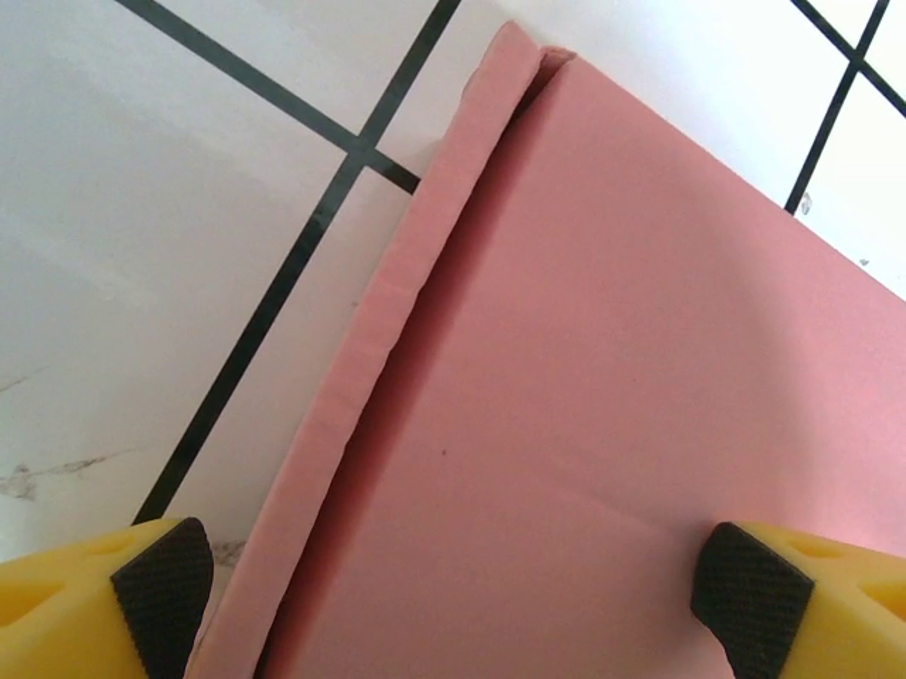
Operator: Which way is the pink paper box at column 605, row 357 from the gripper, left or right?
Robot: right
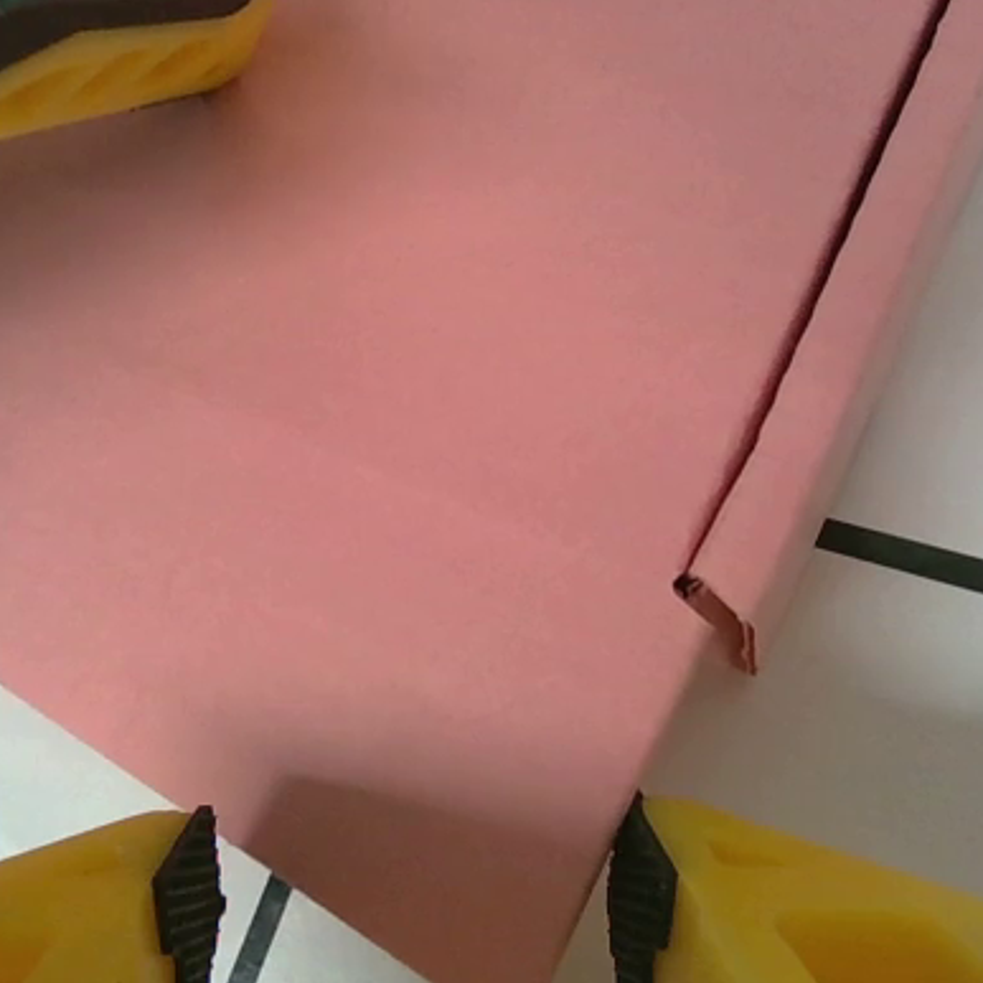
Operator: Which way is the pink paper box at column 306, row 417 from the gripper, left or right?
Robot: left
